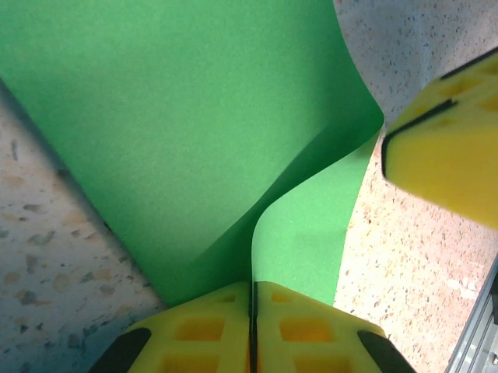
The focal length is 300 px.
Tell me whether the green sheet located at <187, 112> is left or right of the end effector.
left

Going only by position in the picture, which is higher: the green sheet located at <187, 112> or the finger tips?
the green sheet located at <187, 112>

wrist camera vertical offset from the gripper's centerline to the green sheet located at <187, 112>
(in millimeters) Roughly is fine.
up 55 millimeters

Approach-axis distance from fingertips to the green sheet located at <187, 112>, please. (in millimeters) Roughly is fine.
9 millimeters

